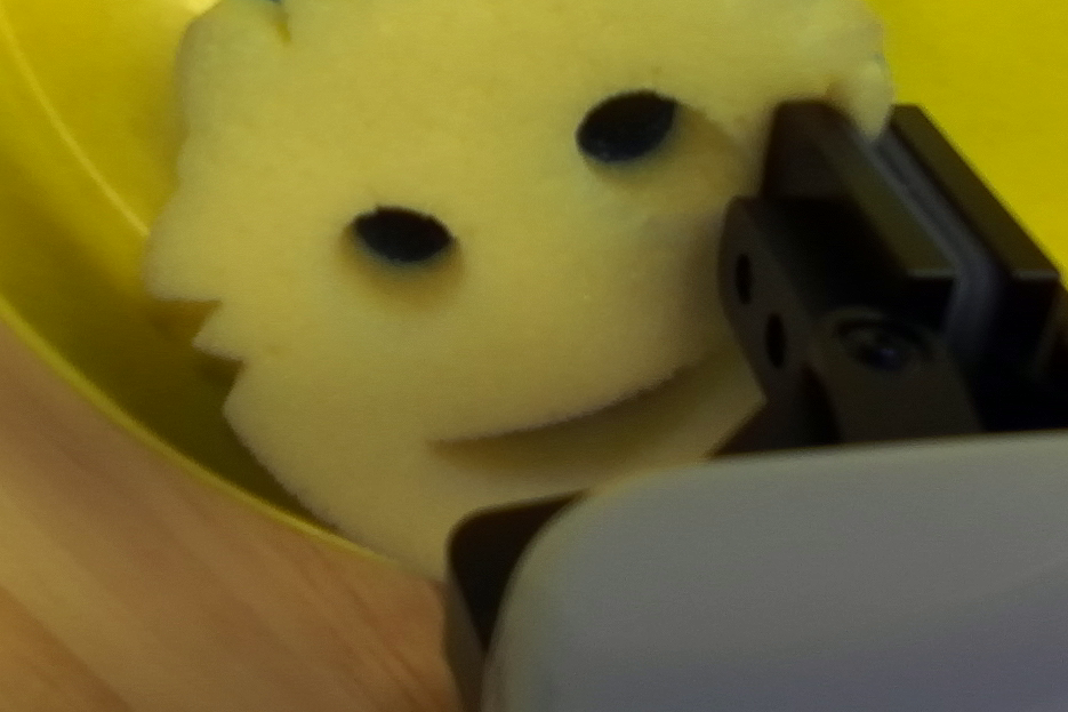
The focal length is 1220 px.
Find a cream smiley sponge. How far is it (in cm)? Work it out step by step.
Location: (484, 93)
Endpoints: (202, 347), (876, 21)
Apparent span = sqrt((876 - 202)^2 + (347 - 21)^2) = 749 px
Physical span ≈ 9.8 cm
Depth = focal length * physical span / apparent span = 1220 * 9.8 / 749 = 16.0 cm
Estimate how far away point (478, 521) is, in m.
0.10
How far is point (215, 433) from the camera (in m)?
0.20
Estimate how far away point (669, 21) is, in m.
0.15
